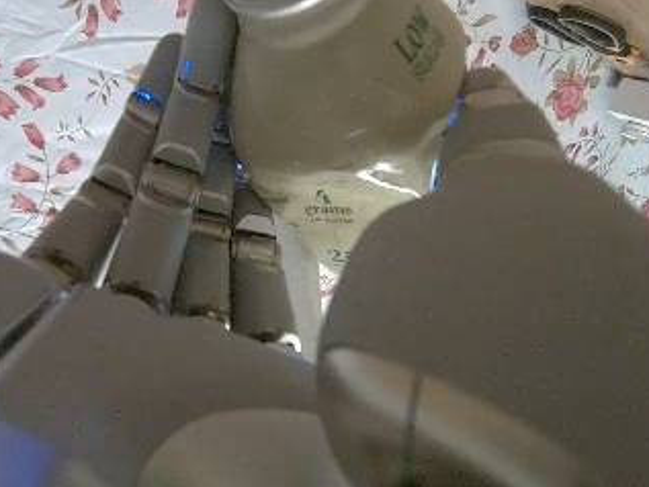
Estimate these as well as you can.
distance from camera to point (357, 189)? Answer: Looks like 0.118 meters.
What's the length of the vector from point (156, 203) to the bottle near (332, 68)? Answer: The distance is about 0.052 meters.
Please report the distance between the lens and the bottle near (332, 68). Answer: I'd estimate 0.110 meters.
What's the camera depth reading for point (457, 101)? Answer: The depth is 0.118 meters.
